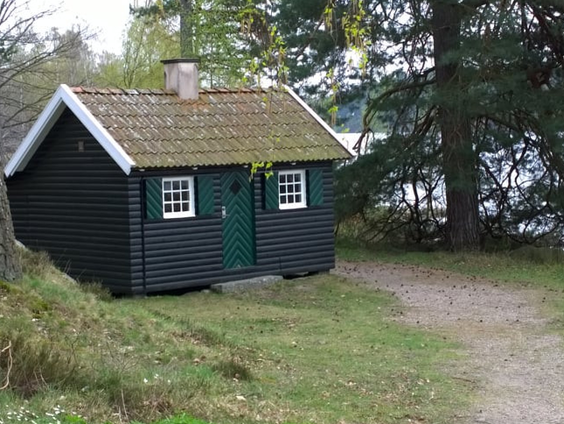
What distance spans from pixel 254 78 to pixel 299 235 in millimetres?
11175

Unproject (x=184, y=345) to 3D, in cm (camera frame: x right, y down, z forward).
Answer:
(-113, 154, 1145)

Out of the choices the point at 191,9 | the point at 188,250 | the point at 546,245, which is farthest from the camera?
the point at 191,9

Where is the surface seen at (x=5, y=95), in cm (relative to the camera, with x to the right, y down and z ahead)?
(-903, -379, 3228)

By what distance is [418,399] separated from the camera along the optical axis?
33.1 feet

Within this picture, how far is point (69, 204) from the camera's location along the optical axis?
1886cm

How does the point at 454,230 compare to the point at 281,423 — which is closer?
the point at 281,423

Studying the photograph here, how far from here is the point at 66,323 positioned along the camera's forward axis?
11.0 metres

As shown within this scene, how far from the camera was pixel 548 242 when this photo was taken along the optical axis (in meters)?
24.1

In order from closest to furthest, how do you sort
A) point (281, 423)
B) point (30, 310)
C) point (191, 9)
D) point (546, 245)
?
point (281, 423) < point (30, 310) < point (546, 245) < point (191, 9)

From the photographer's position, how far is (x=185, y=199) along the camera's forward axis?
18.3 metres

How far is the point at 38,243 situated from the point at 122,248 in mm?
2980

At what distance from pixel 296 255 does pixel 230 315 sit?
4.37 meters

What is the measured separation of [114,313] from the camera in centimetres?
1259

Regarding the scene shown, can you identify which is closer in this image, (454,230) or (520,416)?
(520,416)

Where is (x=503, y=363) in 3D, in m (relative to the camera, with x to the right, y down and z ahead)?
(2.70, 1.84, 12.14)

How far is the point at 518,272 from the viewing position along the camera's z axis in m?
21.2

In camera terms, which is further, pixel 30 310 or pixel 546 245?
pixel 546 245

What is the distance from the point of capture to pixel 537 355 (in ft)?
41.5

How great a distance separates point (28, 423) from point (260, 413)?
2.62 metres

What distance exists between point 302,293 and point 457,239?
7.63 m

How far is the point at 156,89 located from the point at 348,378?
10480 mm

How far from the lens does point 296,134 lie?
20224mm
